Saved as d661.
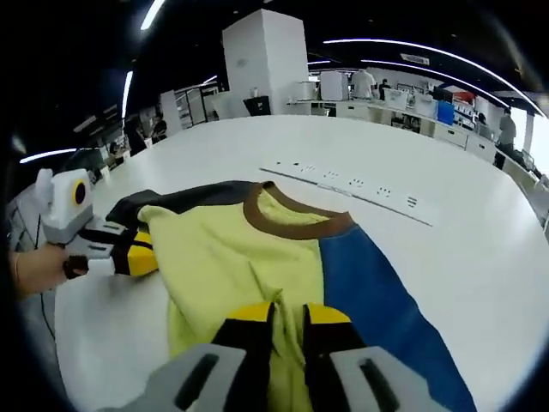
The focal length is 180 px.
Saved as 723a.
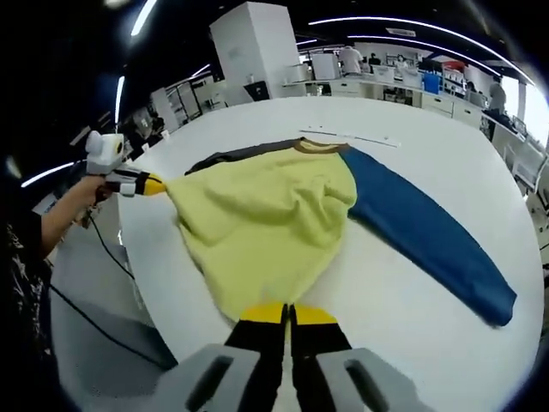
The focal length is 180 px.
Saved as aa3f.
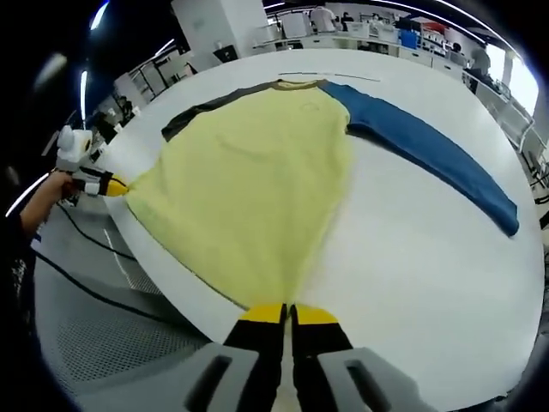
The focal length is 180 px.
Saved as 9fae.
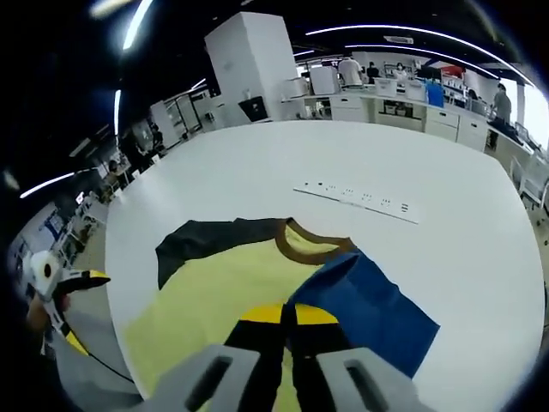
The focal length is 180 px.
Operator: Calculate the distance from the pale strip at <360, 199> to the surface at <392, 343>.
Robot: 279mm
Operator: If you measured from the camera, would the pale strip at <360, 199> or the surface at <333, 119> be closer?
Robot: The closer one is the pale strip at <360, 199>.
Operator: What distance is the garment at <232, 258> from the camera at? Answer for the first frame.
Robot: Roughly 160mm.
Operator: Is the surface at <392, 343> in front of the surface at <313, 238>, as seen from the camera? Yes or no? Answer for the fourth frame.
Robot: yes
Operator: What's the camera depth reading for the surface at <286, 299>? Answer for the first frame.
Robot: Somewhere near 121mm.
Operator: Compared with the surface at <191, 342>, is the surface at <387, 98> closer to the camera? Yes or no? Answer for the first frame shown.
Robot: no
